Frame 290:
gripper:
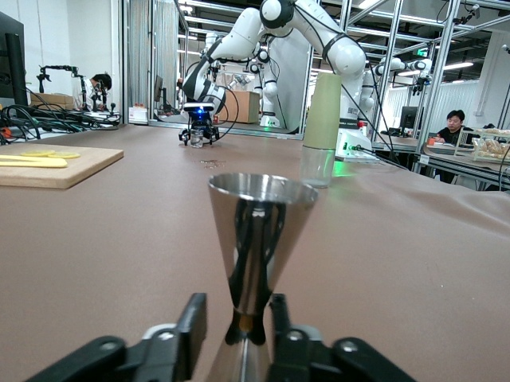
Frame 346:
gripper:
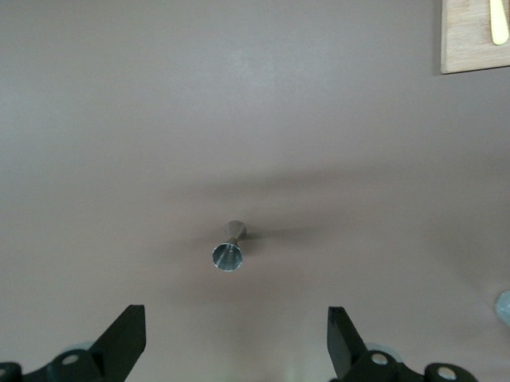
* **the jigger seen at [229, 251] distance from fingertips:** 32.4 centimetres
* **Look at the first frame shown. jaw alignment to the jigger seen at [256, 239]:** Right by 1.0 centimetres, up by 5.0 centimetres
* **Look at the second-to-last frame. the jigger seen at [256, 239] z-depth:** 11.4 centimetres
